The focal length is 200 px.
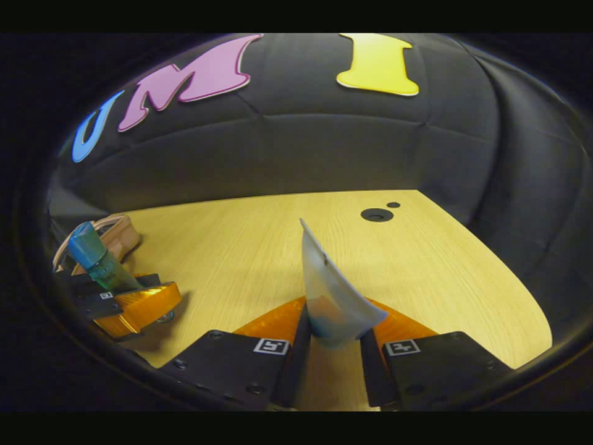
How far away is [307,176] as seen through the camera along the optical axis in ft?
1.317

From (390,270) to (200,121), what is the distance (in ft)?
1.424

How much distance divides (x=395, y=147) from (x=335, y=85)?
0.189 m

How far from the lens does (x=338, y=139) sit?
1.120 feet

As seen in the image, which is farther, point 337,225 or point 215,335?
point 337,225

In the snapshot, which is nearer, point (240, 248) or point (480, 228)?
point (240, 248)

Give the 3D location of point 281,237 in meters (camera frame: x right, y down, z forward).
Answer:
(-0.022, 0.023, 0.273)

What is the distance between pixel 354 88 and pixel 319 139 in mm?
135

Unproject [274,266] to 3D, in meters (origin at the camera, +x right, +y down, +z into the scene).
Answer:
(-0.026, 0.057, 0.219)

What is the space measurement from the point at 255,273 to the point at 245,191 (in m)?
0.272

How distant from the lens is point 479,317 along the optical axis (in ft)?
0.322

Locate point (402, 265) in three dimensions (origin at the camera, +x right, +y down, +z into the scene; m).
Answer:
(0.115, 0.054, 0.188)

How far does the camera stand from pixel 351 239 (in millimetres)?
246

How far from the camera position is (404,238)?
23.0cm

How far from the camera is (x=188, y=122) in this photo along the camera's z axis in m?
0.309

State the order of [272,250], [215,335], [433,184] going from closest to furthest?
[215,335], [272,250], [433,184]

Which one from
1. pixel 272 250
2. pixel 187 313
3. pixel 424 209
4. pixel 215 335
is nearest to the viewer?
pixel 215 335

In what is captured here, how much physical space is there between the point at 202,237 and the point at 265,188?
188 millimetres

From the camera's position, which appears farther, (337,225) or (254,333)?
(337,225)

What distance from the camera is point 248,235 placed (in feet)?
0.946

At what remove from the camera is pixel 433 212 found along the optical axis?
0.949 feet

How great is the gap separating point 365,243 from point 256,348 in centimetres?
20.1

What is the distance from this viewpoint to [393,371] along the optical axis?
4.5 centimetres
